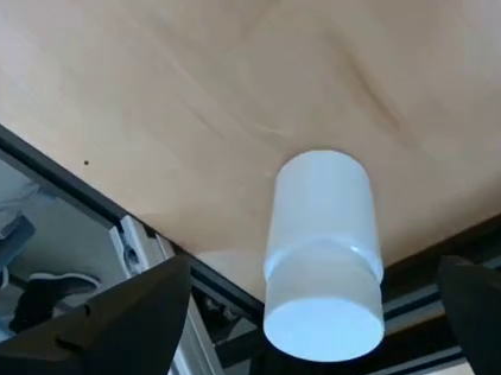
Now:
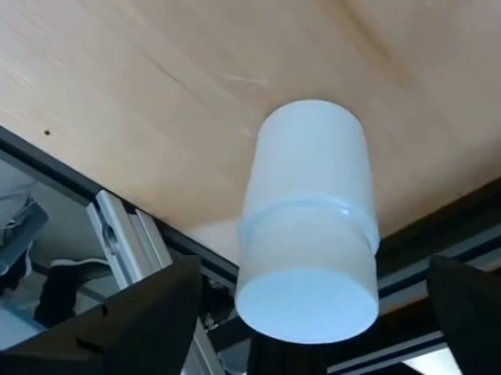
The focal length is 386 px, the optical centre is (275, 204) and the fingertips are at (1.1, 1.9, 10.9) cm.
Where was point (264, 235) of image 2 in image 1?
[286, 269]
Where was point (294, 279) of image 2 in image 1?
[312, 306]
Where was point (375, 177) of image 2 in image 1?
[375, 216]
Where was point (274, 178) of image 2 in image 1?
[295, 218]
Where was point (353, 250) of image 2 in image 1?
[361, 283]
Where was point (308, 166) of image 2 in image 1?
[323, 209]
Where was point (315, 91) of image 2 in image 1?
[328, 142]
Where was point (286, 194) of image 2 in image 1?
[305, 233]
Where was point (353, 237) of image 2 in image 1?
[361, 271]
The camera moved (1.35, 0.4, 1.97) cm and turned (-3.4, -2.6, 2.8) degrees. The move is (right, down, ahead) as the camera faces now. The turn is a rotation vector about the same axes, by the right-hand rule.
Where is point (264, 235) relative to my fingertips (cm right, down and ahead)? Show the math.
Same point in image 1: (286, 269)
Lens distortion: small
With the camera's turn undone = (286, 269) rotated by (3.4, 2.6, -2.8) degrees = (306, 245)
Parallax in x = 306 - 264 = 42 px
Pixels from centre = 306 - 275 = 31 px
Depth = (focal length * move right - pixels from centre * move ahead) / parallax = (386 * 1.35 - 31 * 1.97) / 42 = (521.1 - 61.07) / 42 = 460.03 / 42 = 11.0 cm
Right of the camera = (x - centre x) * depth / focal length = (264 - 275) * 11.0 / 386 = -0.3 cm
Down from the camera = (y - centre y) * depth / focal length = (235 - 204) * 11.0 / 386 = 0.9 cm
From the fingertips = (right, down, depth) - fingertips = (-0.3, 0.9, 11.0) - (1.1, 1.9, 10.9) = (-1.4, -1.0, 0.1) cm
Between the fingers? yes
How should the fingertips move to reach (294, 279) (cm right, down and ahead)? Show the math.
Same point in image 1: (312, 306)
Lens distortion: small
With the camera's turn undone = (312, 306) rotated by (3.4, 2.6, -2.8) degrees = (333, 280)
Parallax in x = 333 - 294 = 39 px
Pixels from centre = 333 - 275 = 58 px
Depth = (focal length * move right - pixels from centre * move ahead) / parallax = (386 * 1.35 - 58 * 1.97) / 39 = (521.1 - 114.26) / 39 = 406.84 / 39 = 10.4 cm
Right of the camera = (x - centre x) * depth / focal length = (294 - 275) * 10.4 / 386 = 0.5 cm
Down from the camera = (y - centre y) * depth / focal length = (279 - 204) * 10.4 / 386 = 2.0 cm
From the fingertips = (right, down, depth) - fingertips = (0.5, 2.0, 10.4) - (1.1, 1.9, 10.9) = (-0.6, 0.1, -0.5) cm
Between the fingers? yes
